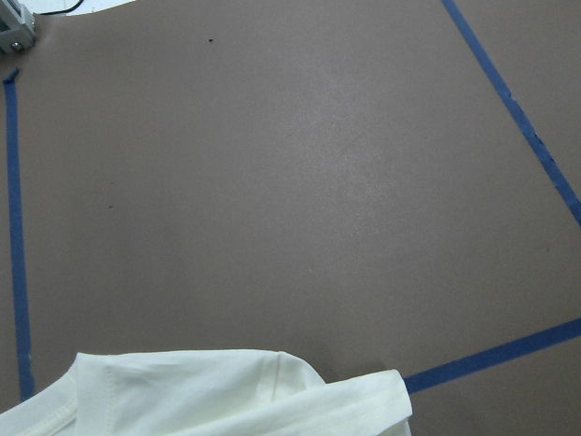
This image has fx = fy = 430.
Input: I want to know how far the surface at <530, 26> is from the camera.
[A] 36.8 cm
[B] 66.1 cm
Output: A
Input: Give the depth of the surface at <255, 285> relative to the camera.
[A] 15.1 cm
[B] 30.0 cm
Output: B
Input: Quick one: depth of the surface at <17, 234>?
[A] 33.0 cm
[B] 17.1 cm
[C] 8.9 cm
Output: A
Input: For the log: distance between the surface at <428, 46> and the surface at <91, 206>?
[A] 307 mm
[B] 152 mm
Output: A
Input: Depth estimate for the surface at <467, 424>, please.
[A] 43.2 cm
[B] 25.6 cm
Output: B
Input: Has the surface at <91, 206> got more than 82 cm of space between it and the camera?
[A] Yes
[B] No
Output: B
